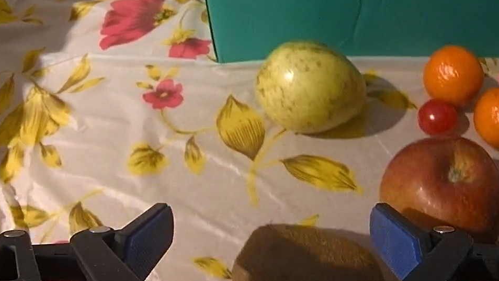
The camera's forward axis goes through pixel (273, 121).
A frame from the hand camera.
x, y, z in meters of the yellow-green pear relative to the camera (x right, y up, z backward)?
0.023, 0.016, -0.214
